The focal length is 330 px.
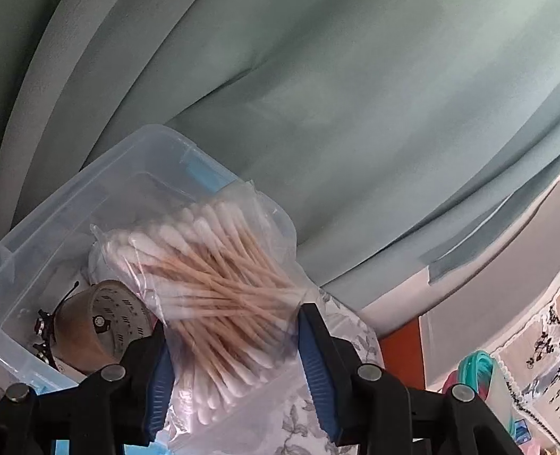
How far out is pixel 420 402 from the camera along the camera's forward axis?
0.226ft

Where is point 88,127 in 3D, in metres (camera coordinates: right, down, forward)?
(-0.219, -0.118, 0.319)

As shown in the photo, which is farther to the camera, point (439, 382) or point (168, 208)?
point (439, 382)

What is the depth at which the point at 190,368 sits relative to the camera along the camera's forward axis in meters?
0.100

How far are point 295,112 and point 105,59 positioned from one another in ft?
0.768

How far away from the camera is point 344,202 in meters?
0.504

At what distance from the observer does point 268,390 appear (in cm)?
11.0

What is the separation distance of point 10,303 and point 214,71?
340 mm

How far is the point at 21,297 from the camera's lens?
17.1cm

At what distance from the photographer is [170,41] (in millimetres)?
311

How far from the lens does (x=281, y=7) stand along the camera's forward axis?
1.082ft

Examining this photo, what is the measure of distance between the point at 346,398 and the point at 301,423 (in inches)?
15.63

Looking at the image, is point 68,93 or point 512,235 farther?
point 512,235

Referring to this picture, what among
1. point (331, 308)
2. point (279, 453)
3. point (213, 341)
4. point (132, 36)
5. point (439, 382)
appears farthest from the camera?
point (331, 308)

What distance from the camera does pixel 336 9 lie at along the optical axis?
323 mm

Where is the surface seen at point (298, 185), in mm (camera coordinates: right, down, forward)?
(28, -61, 482)

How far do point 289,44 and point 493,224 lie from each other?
438 mm

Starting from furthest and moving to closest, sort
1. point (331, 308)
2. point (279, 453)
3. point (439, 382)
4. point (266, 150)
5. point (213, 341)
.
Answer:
point (331, 308) > point (439, 382) > point (266, 150) > point (279, 453) > point (213, 341)

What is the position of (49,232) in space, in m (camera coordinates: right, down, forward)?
(-0.154, 0.003, 0.181)

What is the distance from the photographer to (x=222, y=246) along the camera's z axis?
0.109m

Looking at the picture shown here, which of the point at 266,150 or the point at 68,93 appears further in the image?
the point at 266,150

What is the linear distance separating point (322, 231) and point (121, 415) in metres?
0.492

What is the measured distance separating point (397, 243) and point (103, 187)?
463 millimetres
